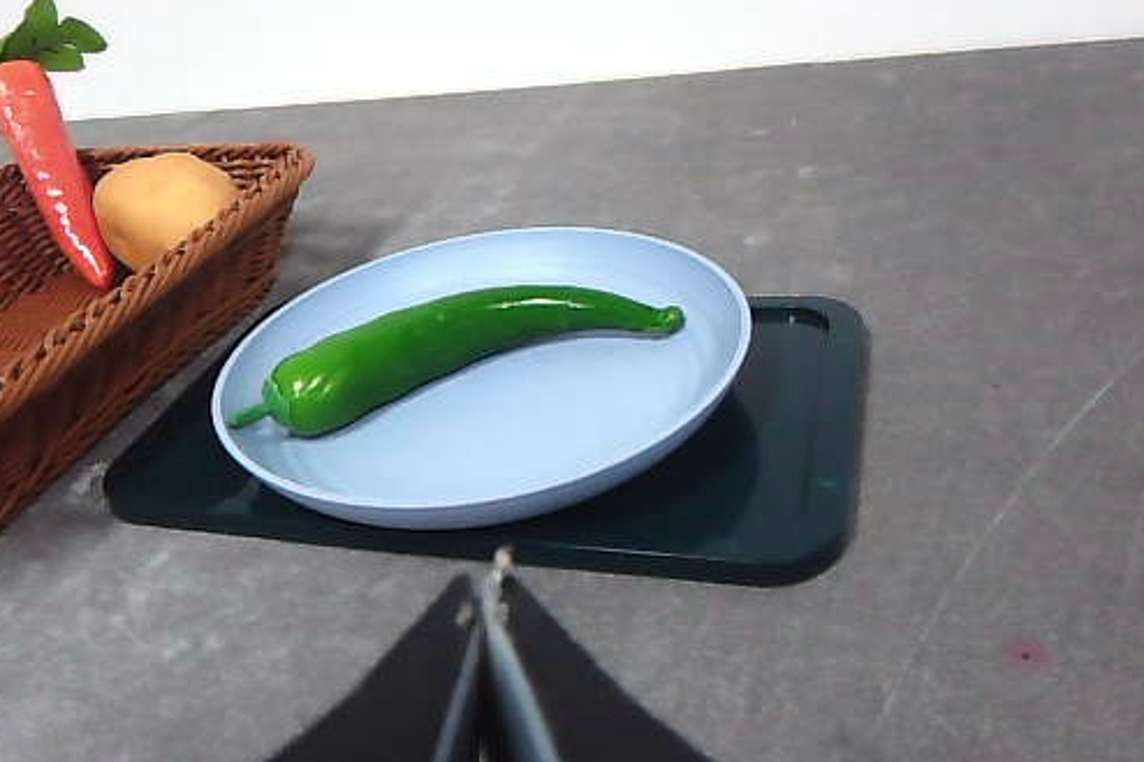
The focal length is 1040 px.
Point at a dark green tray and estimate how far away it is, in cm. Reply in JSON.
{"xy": [751, 506], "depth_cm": 31.8}
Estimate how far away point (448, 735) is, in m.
0.092
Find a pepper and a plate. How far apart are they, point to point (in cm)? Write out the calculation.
Pepper: at (376, 362), depth ≈ 39.0 cm
Plate: at (536, 427), depth ≈ 37.5 cm
Difference in the image plane ≈ 6.4 cm
Depth difference = 39.0 − 37.5 = 1.5 cm
Straight-line distance = √(difference in the image plane² + depth difference²) = √(6.4² + 1.5²) = 6.6 cm
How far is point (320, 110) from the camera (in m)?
0.809
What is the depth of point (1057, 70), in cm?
59.9
